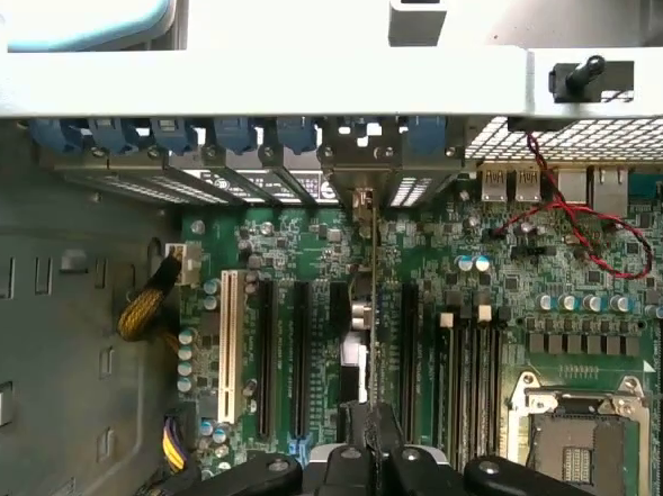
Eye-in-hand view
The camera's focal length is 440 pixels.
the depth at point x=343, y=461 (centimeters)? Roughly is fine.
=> About 10 cm from the camera.
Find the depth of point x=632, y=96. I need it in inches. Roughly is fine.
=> 4 in from the camera.
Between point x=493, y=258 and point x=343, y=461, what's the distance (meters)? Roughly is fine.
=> That's roughly 0.18 m.
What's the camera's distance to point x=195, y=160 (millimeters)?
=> Maybe 158 mm.
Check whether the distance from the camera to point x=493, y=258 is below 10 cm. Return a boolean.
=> false
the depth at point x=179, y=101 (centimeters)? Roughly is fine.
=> About 11 cm from the camera.
